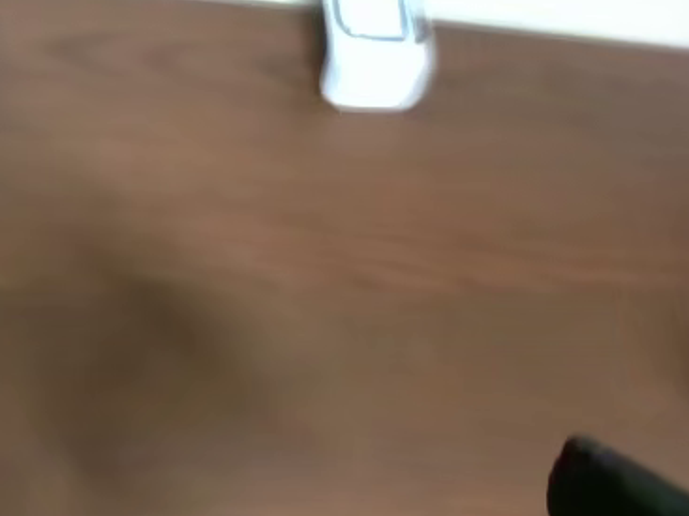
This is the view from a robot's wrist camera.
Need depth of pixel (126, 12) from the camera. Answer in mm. 581
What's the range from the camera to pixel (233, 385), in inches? 16.6
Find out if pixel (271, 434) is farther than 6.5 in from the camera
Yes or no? Yes.
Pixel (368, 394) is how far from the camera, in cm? 45.1
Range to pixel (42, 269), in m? 0.419
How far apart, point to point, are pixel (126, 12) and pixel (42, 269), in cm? 30.2
